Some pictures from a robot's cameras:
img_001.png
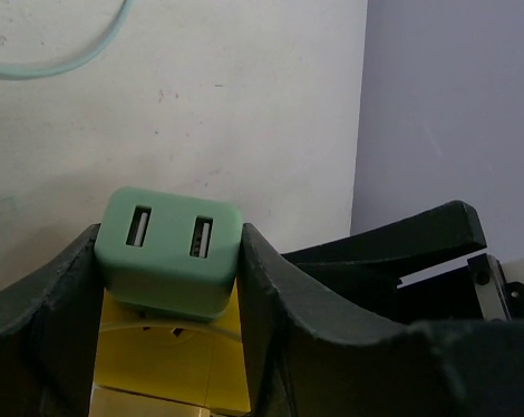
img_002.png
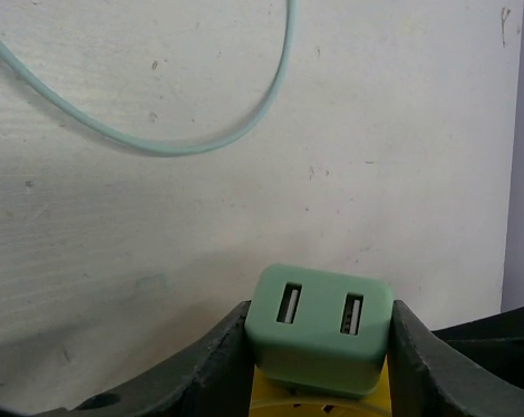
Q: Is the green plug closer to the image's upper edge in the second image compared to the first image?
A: no
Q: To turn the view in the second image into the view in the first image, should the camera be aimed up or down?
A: down
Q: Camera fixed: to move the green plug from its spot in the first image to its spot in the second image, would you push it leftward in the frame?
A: no
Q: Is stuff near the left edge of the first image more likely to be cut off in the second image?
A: no
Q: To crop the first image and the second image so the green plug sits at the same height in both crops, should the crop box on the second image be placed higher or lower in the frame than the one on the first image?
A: lower
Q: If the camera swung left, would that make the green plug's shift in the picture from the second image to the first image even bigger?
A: no
